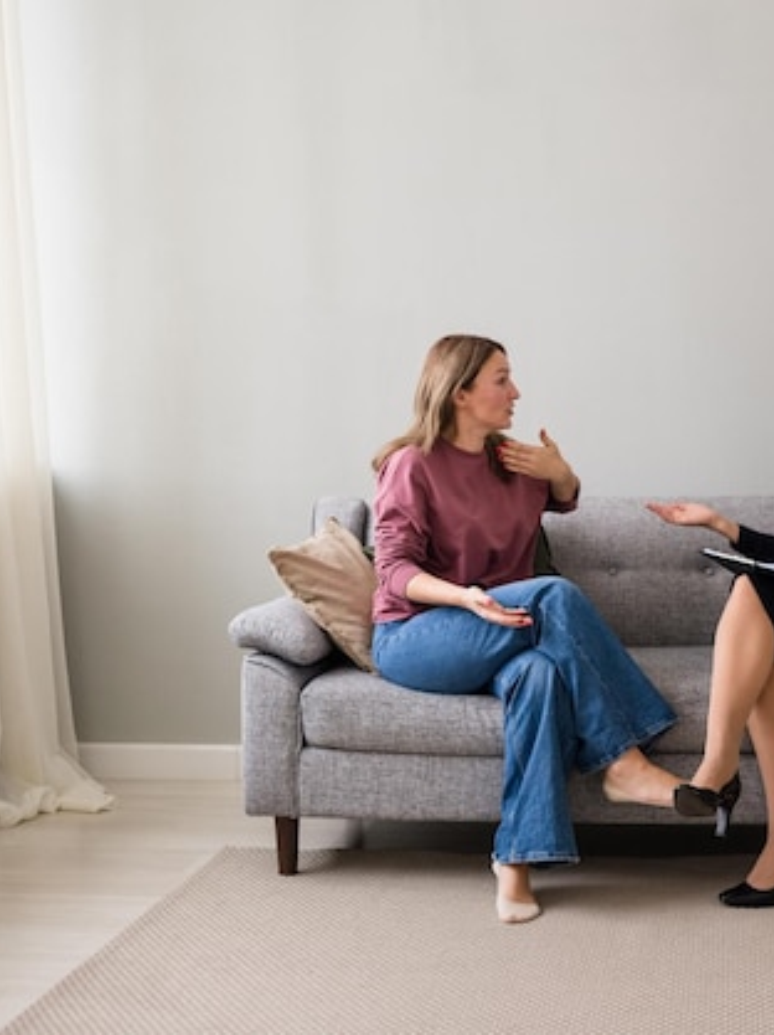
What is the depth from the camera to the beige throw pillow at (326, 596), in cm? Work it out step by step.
Edges: (276, 547), (374, 669)
True size parallel to the image plane ≈ 34.7 cm
Apparent size = √((374 - 276)² + (669 - 547)²) = 156 px
Focal length ≈ 1420 px
Depth = focal length · true size / apparent size = 1420 · 34.7 / 156 = 315.9 cm
